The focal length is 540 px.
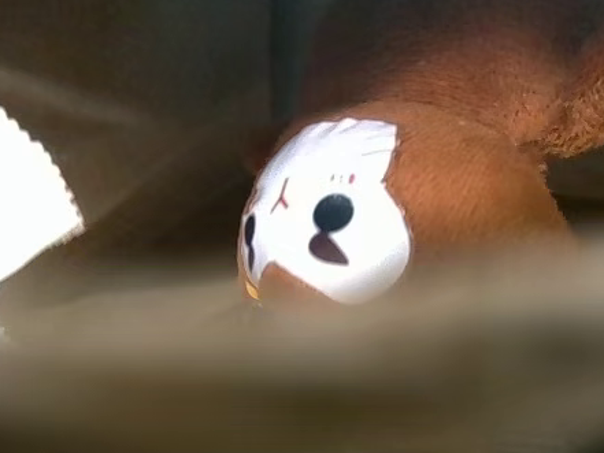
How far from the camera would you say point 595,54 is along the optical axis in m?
0.123

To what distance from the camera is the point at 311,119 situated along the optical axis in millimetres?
131

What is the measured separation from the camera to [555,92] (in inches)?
5.04

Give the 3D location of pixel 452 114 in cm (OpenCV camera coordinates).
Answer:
(3.5, -2.6, 12.5)

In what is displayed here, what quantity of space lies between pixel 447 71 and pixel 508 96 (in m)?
0.016

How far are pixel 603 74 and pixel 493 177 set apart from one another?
0.040 m

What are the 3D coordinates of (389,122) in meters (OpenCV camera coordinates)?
(0.019, -0.022, 0.119)

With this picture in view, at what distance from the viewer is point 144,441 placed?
0.096 m

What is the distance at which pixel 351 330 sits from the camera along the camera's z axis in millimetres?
109

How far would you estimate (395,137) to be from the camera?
114mm

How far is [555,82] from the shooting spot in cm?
12.8

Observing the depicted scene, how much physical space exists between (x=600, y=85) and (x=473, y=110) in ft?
0.092

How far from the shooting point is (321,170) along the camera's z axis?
113 mm

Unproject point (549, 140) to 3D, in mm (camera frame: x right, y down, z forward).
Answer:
(60, -21, 131)

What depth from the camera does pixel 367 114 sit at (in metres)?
0.123
